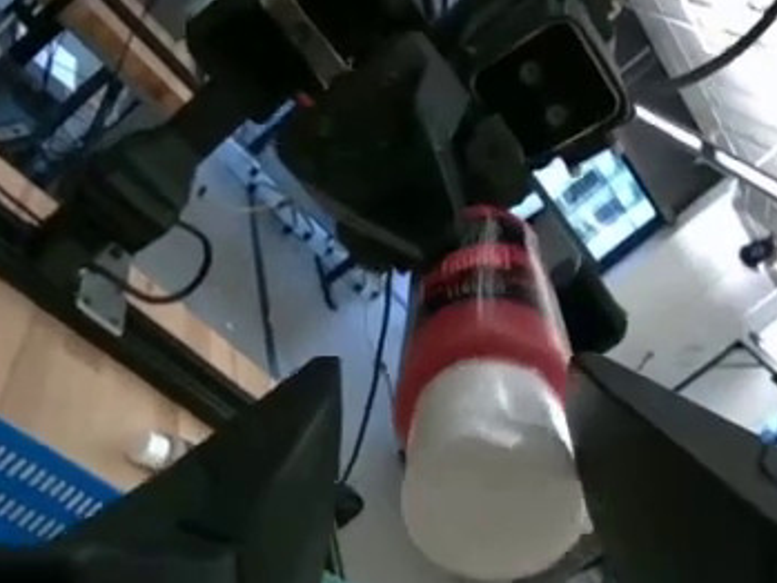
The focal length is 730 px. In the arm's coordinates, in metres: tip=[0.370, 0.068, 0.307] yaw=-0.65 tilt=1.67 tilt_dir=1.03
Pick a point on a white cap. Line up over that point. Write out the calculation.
White cap: pixel (497, 475)
Where the gripper would land: (472, 394)
Offset right in the image ≈ 0.009 m
Offset up in the image ≈ -0.008 m
Image right, in the arm's axes = (cos(yaw), sin(yaw)) = (cos(-0.65), sin(-0.65)) = (0.796, -0.605)
Image up, in the arm's axes = (-sin(yaw), cos(yaw)) = (0.605, 0.796)
Move = offset right × image right + offset up × image up = 0.009 × (0.796, -0.605) + (-0.008) × (0.605, 0.796) = (0.002, -0.012) m
Goal = tip + move = (0.370, 0.068) + (0.002, -0.012) = (0.372, 0.056) m
Distance to move = √(0.002² + (-0.012)²) = 0.012 m
Lined up to begin with (within 0.02 m)? 0.012 < 0.02, so yes
